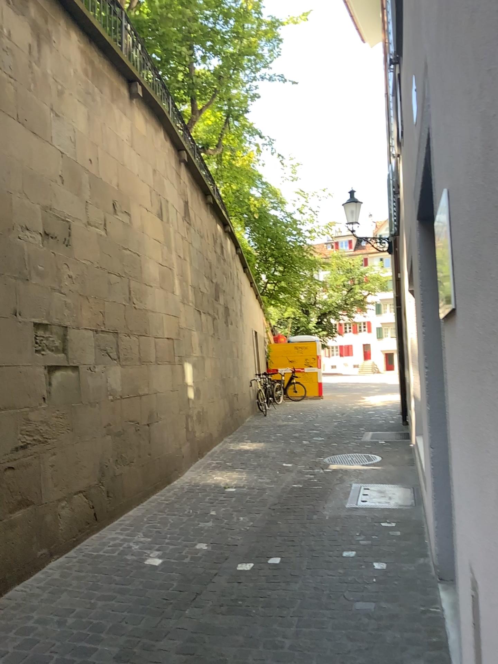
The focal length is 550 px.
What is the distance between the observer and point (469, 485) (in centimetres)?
108

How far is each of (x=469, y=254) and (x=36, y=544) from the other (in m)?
3.58

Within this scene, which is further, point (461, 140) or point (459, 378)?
point (459, 378)

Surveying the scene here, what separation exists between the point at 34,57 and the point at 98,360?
2.44 metres

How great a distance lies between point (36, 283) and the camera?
3.93 meters

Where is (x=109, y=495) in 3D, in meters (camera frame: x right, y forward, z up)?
(-1.20, 4.71, -1.40)

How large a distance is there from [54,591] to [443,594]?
2242mm

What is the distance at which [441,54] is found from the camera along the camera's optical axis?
51.9 inches

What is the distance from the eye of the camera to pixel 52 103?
4539 millimetres

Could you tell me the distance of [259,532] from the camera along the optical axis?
4.27 meters

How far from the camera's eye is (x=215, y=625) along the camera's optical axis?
112 inches

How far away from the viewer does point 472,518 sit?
3.39 feet

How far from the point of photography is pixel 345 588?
3164mm

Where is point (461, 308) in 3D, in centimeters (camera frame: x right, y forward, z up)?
(41, 106, 4)

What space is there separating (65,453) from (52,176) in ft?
6.99

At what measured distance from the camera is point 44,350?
396cm

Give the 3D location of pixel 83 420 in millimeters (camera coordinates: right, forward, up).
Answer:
(-1330, 4410, -717)

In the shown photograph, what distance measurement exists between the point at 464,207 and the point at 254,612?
2636 millimetres

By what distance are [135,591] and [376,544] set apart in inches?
64.9
